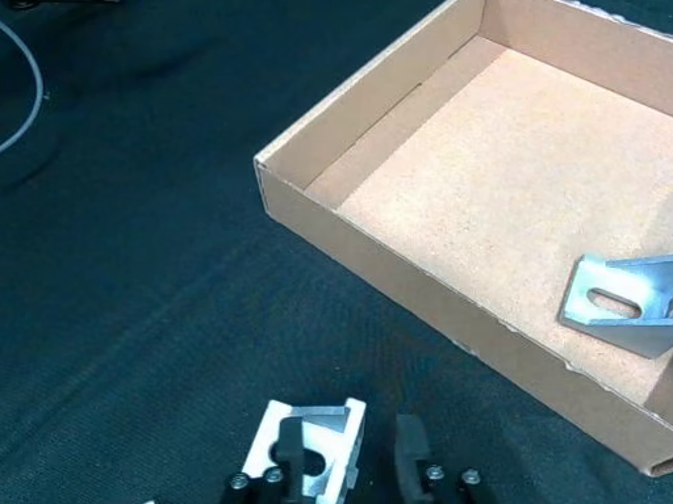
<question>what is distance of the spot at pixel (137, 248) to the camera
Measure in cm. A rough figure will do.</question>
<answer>~25 centimetres</answer>
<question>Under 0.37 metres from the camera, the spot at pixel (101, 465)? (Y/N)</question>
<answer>Y</answer>
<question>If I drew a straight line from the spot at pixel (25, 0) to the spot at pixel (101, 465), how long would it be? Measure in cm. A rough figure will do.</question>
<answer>~21 centimetres</answer>
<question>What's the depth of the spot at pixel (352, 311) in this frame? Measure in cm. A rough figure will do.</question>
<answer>~23 centimetres</answer>
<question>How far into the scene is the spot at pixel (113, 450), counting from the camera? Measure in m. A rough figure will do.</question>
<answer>~0.20 metres</answer>
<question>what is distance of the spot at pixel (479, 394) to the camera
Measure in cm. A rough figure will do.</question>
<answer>~21 centimetres</answer>
